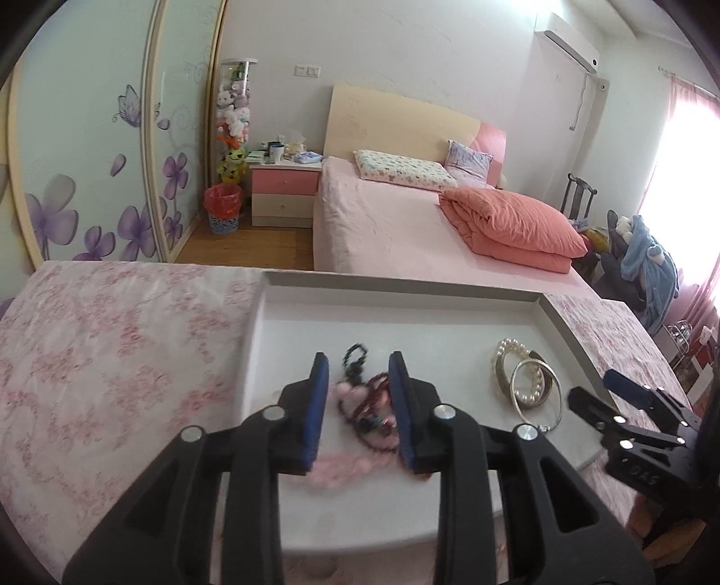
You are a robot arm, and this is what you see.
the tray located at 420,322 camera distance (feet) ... 0.9
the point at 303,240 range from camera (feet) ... 5.8
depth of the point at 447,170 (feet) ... 6.2
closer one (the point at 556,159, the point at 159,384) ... point at 159,384
